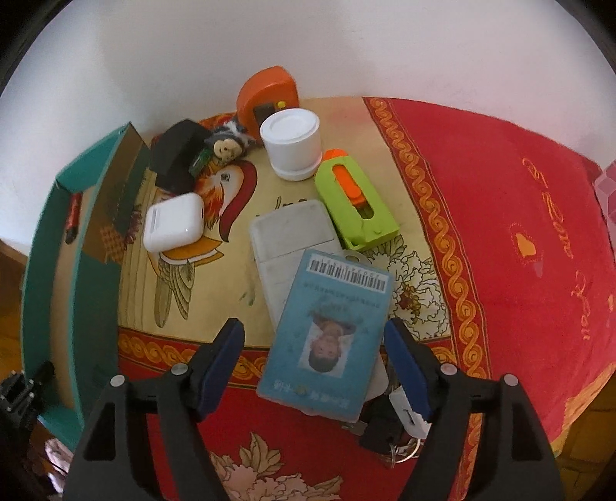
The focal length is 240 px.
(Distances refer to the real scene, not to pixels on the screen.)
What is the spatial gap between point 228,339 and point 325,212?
0.324 feet

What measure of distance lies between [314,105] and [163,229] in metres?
0.19

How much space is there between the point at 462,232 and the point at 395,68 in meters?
0.18

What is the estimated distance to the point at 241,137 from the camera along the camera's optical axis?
164 millimetres

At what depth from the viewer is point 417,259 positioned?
0.499 ft

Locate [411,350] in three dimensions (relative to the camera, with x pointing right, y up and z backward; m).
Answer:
(0.039, -0.035, -0.084)

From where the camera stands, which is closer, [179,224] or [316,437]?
[316,437]

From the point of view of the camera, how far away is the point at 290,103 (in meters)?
0.15

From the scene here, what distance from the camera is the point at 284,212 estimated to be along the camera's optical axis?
154 mm

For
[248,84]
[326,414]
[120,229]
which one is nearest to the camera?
[326,414]

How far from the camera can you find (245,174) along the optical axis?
18.5cm

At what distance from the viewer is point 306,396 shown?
0.11m

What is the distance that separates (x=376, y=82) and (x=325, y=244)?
196 mm

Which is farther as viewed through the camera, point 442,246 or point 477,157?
point 477,157

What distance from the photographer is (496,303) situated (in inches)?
5.43

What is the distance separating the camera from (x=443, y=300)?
14.2 centimetres

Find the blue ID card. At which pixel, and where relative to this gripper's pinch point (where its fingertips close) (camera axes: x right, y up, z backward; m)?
(327,332), offset (0.006, -0.001, 0.007)

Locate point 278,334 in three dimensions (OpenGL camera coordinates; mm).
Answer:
(-20, -39, -123)
